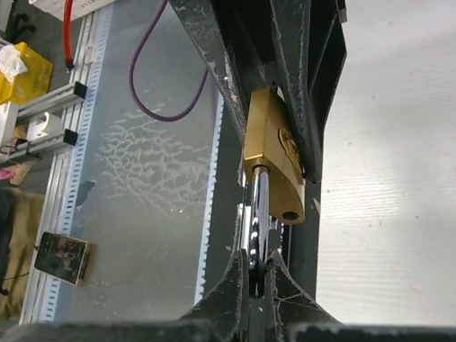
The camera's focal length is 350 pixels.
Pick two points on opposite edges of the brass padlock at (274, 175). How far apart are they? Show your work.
Real size: about 5.8 cm
Opposite edges: (257, 90), (284, 223)
Apparent size = sqrt((284 - 257)^2 + (223 - 90)^2) = 136 px
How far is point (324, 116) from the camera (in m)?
0.17
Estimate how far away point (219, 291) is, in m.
0.10
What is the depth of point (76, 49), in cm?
81.5
